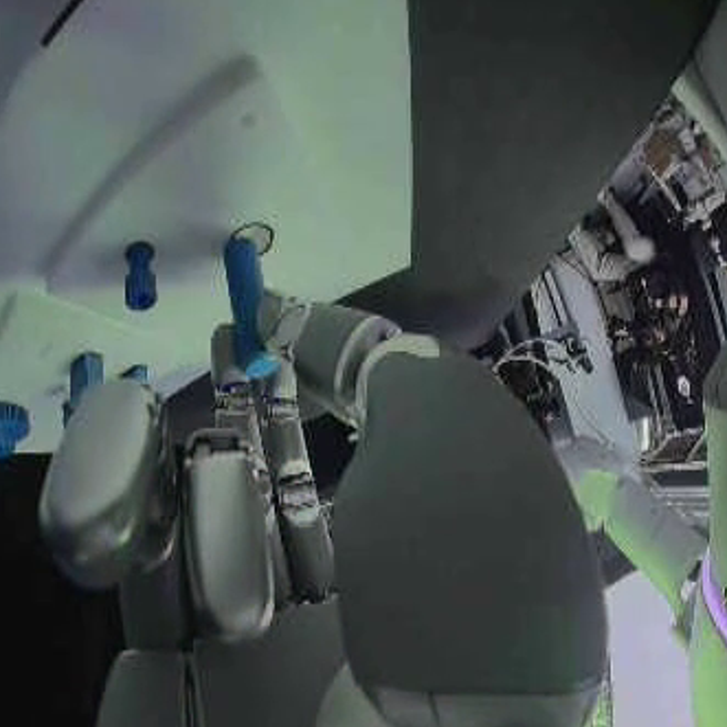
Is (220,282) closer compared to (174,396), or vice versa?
(220,282)

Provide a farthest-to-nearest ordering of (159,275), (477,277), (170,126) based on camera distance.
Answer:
(477,277), (159,275), (170,126)

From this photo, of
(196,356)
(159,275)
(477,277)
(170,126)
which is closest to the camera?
(170,126)

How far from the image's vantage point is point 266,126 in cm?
9.1

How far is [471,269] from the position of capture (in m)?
0.273

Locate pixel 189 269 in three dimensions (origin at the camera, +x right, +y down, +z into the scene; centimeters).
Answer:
(-8.0, -3.8, 12.4)

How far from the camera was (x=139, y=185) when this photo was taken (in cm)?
7.8

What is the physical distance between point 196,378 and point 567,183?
1.071ft

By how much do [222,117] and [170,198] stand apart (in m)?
0.031

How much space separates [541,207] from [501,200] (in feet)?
0.164

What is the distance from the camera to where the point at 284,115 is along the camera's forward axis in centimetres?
9.1

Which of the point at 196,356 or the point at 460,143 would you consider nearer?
the point at 460,143

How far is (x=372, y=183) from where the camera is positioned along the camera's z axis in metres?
0.138

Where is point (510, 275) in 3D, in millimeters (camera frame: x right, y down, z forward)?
(168, -85, 319)

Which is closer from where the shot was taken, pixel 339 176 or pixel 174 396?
pixel 339 176

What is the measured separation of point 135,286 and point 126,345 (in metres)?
0.074

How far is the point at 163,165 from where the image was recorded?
7.9 centimetres

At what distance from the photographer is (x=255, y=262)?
122mm

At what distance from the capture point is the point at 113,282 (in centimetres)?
10.2

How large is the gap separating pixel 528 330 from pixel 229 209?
1.936ft

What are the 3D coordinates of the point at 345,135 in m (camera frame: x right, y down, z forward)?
(-0.006, -0.074, 0.109)

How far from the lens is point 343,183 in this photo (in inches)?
5.15

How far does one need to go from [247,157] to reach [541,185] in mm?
195
